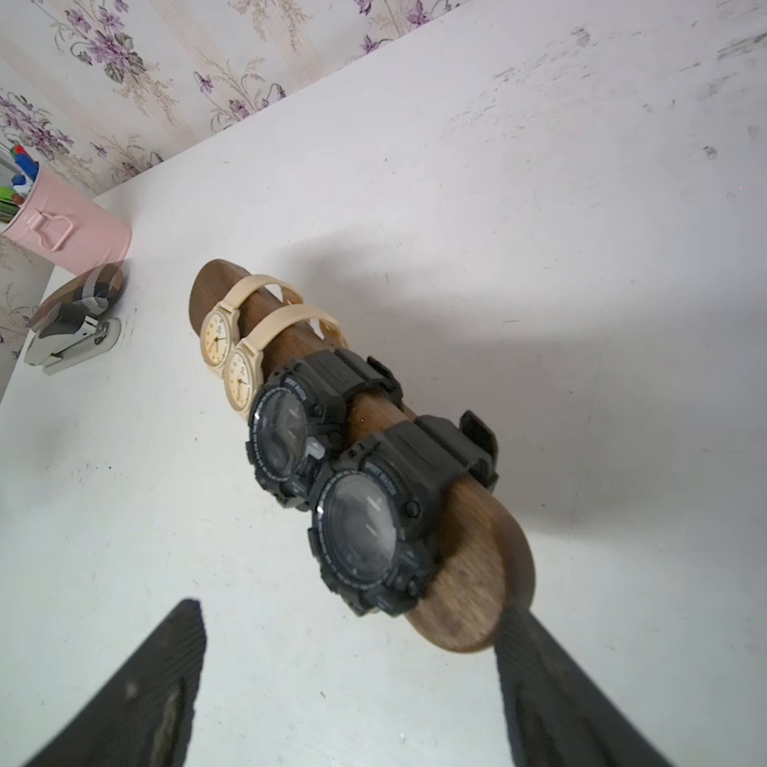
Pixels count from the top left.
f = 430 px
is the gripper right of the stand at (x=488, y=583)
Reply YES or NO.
NO.
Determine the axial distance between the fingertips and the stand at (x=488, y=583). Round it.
Roughly 0.03 meters.
